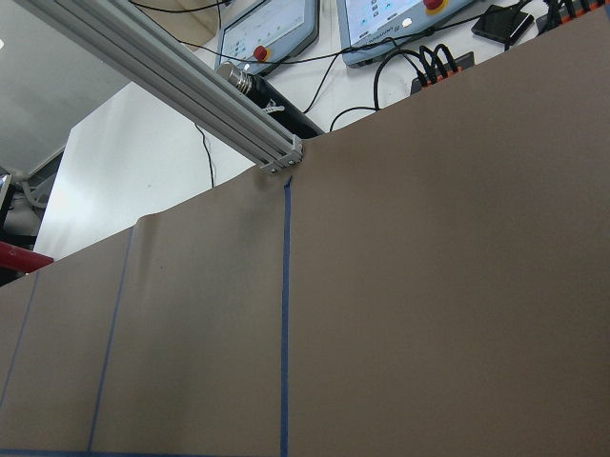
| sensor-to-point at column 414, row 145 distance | 50.5 cm. |
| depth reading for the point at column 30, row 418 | 84.1 cm. |
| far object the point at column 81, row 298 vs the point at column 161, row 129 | The point at column 161, row 129. |
